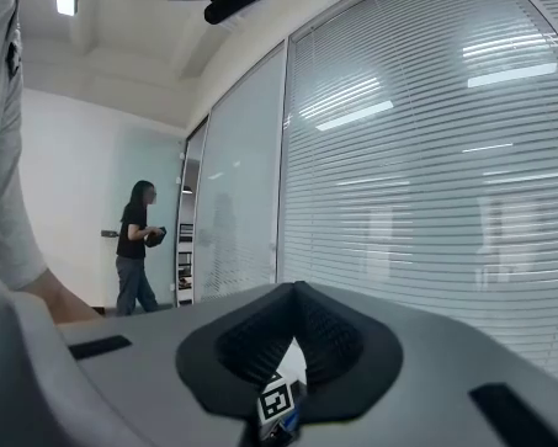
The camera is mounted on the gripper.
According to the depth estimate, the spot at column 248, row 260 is 0.940 m from the camera.
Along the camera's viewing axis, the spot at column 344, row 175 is 0.574 m out.
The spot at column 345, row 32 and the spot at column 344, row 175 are 0.672 m apart.
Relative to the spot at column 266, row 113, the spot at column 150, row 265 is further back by 1.113 m.
